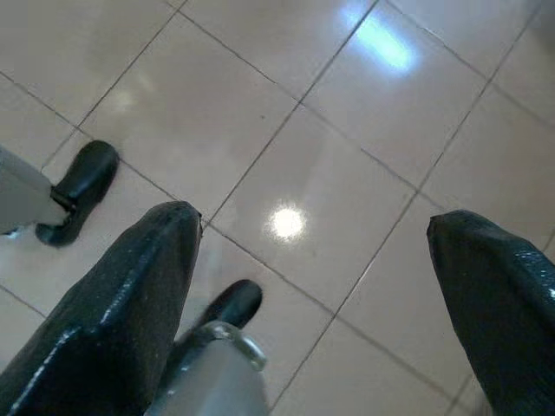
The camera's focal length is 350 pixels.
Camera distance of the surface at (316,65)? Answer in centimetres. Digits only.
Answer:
68.1
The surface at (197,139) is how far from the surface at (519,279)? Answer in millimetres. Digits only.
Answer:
618
